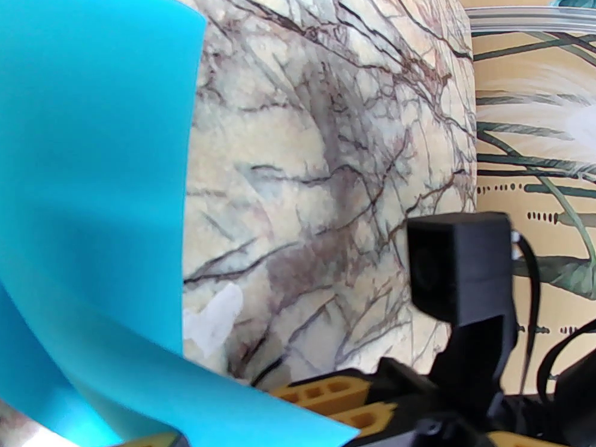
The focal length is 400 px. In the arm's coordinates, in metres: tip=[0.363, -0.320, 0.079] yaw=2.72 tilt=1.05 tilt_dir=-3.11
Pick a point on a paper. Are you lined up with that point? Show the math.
Paper: pixel (87, 204)
Spot straight below the gripper: (150, 381)
Offset right in the image ≈ -0.022 m
Offset up in the image ≈ 0.061 m
Image right, in the arm's axes = (cos(yaw), sin(yaw)) = (cos(2.72), sin(2.72)) = (-0.912, 0.409)
Image up, in the arm's axes = (-sin(yaw), cos(yaw)) = (-0.409, -0.912)
Move = offset right × image right + offset up × image up = -0.022 × (-0.912, 0.409) + 0.061 × (-0.409, -0.912) = (-0.005, -0.065) m
Goal = tip + move = (0.363, -0.320) + (-0.005, -0.065) = (0.358, -0.385) m
Length of the move = √((-0.005)² + (-0.065)²) = 0.065 m
Lined up (within 0.02 m)? 0.065 ≥ 0.02, so no
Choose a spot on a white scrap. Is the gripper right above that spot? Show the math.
White scrap: pixel (214, 319)
Spot straight below the gripper: (150, 381)
Offset right in the image ≈ 0.033 m
Offset up in the image ≈ 0.017 m
Image right, in the arm's axes = (cos(yaw), sin(yaw)) = (cos(2.72), sin(2.72)) = (-0.912, 0.409)
Image up, in the arm's axes = (-sin(yaw), cos(yaw)) = (-0.409, -0.912)
Move = offset right × image right + offset up × image up = 0.033 × (-0.912, 0.409) + 0.017 × (-0.409, -0.912) = (-0.037, -0.002) m
Goal = tip + move = (0.363, -0.320) + (-0.037, -0.002) = (0.326, -0.322) m
Length of the move = √((-0.037)² + (-0.002)²) = 0.037 m
Lined up (within 0.02 m)? 0.037 ≥ 0.02, so no
